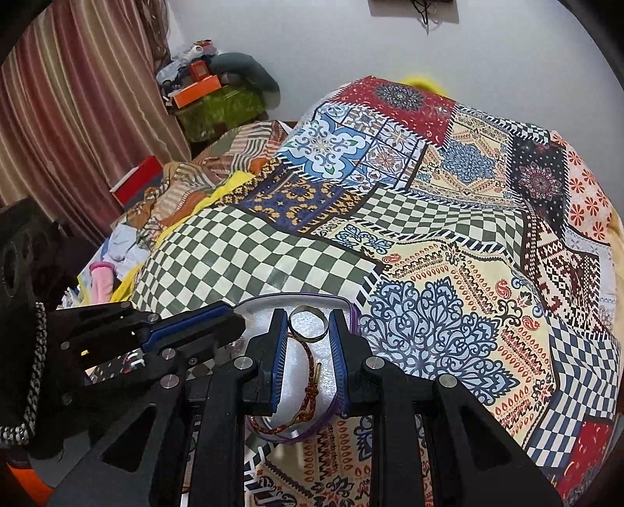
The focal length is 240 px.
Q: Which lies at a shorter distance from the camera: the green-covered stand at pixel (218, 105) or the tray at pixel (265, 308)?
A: the tray
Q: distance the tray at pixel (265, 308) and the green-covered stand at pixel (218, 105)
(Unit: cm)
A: 143 cm
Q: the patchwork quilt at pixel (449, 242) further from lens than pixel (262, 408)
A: yes
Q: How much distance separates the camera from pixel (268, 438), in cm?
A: 11 cm
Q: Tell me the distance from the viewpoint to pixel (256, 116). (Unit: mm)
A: 1404 mm
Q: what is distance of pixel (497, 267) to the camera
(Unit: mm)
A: 159 mm
